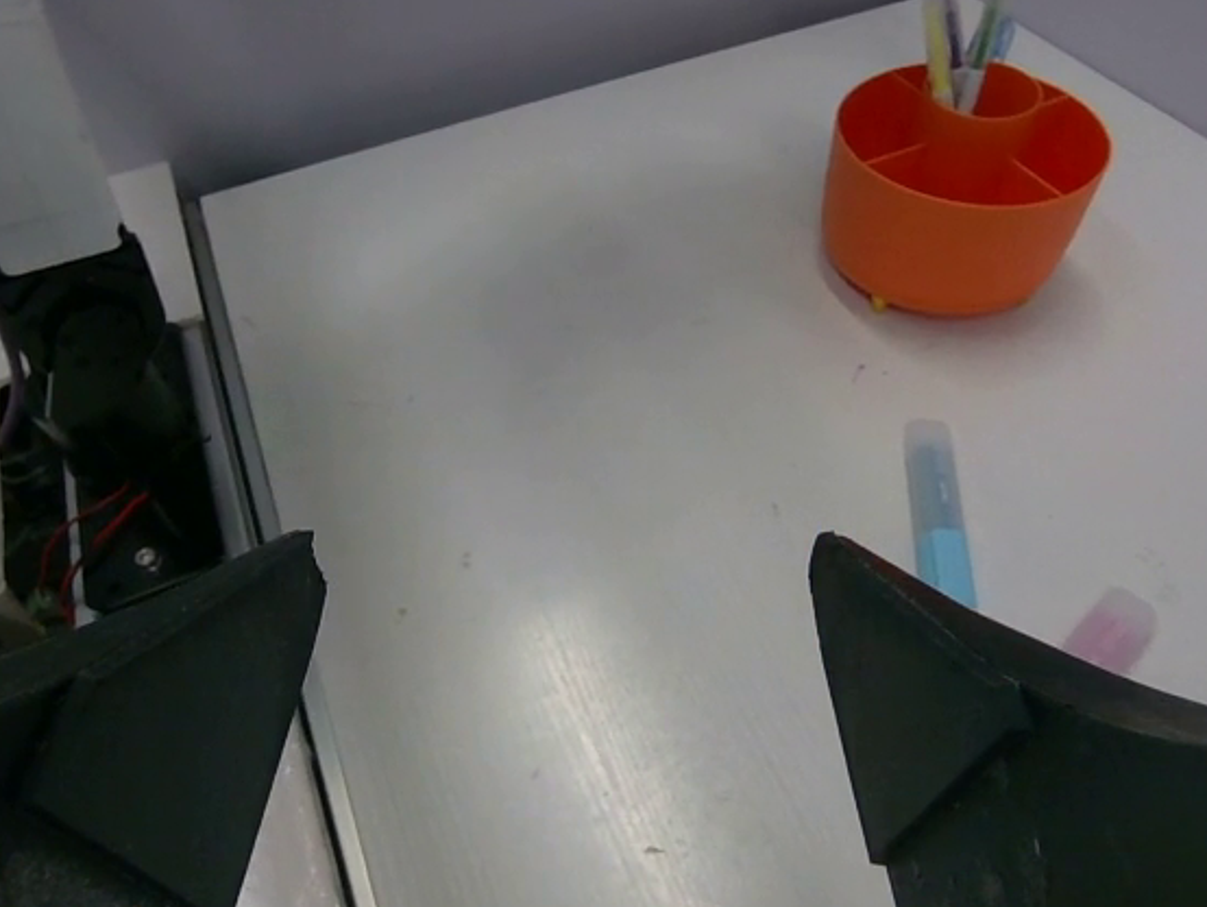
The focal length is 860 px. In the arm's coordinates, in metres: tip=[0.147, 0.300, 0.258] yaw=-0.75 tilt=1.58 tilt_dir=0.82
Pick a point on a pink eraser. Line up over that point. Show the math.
Pink eraser: at (1116, 626)
Where the gripper would land: (623, 896)
Error right in the picture ≈ 0.224 m
Error up in the picture ≈ 0.106 m
Picture right, in the arm's axes = (cos(yaw), sin(yaw)) = (cos(-0.75), sin(-0.75)) = (0.732, -0.682)
Picture up, in the arm's axes = (-sin(yaw), cos(yaw)) = (0.682, 0.732)
Move = error right · picture right + error up · picture up = 0.224 · (0.732, -0.682) + 0.106 · (0.682, 0.732) = (0.236, -0.075) m
Goal = tip + move = (0.147, 0.300) + (0.236, -0.075) = (0.383, 0.225) m
Length of the move = √(0.236² + (-0.075)²) = 0.248 m
Lined up before the move (within 0.02 m)? 0.248 ≥ 0.02, so no
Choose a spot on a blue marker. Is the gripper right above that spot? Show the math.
Blue marker: at (933, 489)
Where the gripper would land: (623, 896)
Error right in the picture ≈ 0.161 m
Error up in the picture ≈ 0.185 m
Picture right, in the arm's axes = (cos(yaw), sin(yaw)) = (cos(-0.75), sin(-0.75)) = (0.732, -0.682)
Picture up, in the arm's axes = (-sin(yaw), cos(yaw)) = (0.682, 0.732)
Move = error right · picture right + error up · picture up = 0.161 · (0.732, -0.682) + 0.185 · (0.682, 0.732) = (0.244, 0.026) m
Goal = tip + move = (0.147, 0.300) + (0.244, 0.026) = (0.391, 0.326) m
Length of the move = √(0.244² + 0.026²) = 0.245 m
Lined up (within 0.02 m)? 0.245 ≥ 0.02, so no
